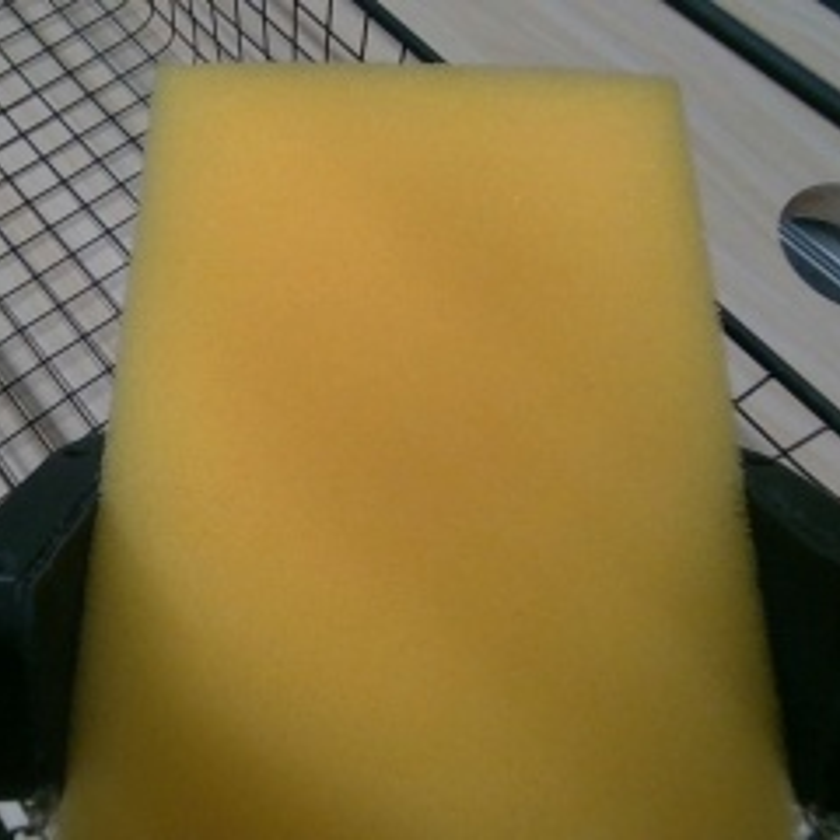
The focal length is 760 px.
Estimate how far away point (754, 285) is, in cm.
24.3
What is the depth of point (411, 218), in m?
0.084
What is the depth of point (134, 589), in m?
0.072
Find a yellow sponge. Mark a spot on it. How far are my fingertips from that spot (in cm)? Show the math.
Where the fingertips would meet: at (387, 463), depth: about 11.2 cm
Yellow sponge: at (418, 460), depth: about 7.6 cm
Forward = object depth - fingertip depth = 7.6 - 11.2 = -3.6 cm
Right of the fingertips: about 0.0 cm
Down from the fingertips: about -0.2 cm
Straight-line distance = sqrt(forward^2 + right^2 + down^2) = sqrt((-3.6)^2 + 0.0^2 + (-0.2)^2) = 3.6 cm
